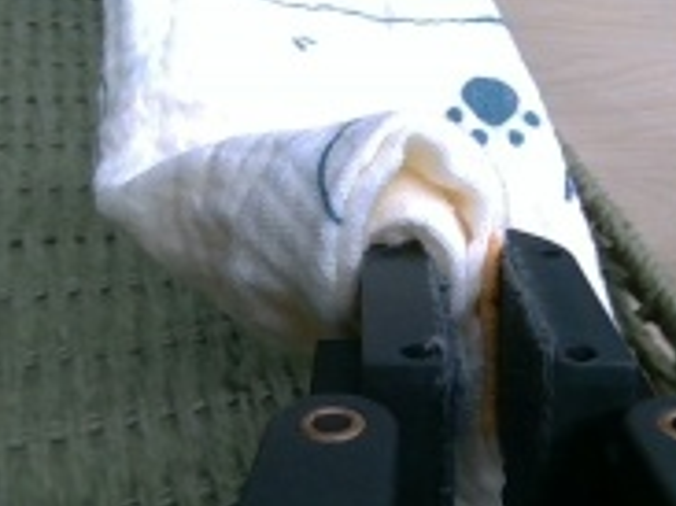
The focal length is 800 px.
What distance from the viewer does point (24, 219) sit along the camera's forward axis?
0.940 ft

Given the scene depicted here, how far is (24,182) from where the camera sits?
0.30 metres

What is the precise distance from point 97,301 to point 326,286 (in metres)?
0.18

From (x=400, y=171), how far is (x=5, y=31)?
294 millimetres

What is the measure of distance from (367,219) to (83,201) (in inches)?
8.46

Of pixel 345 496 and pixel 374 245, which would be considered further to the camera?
pixel 374 245

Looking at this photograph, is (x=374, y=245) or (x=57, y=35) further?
(x=57, y=35)

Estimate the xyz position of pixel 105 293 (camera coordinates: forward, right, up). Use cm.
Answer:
(27.5, -7.8, -1.4)

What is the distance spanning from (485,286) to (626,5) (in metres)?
0.58

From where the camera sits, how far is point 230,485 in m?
0.24

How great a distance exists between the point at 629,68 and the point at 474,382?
49.4 centimetres

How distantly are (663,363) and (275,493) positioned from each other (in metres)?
0.14

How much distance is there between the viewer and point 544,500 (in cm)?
8.1

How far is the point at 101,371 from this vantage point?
256 millimetres

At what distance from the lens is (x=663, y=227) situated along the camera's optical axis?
0.42 metres

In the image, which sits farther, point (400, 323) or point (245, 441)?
point (245, 441)

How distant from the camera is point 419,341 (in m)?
0.08

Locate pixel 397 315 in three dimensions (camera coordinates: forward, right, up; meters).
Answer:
(0.089, 0.007, -0.007)

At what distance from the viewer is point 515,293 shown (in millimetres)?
95

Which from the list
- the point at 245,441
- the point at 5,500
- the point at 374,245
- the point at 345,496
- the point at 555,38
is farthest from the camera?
the point at 555,38

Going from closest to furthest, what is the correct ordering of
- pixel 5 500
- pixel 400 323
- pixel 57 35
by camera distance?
pixel 400 323, pixel 5 500, pixel 57 35

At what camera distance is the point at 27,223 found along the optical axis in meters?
0.28

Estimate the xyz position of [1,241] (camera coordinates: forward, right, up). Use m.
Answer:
(0.277, -0.112, 0.004)
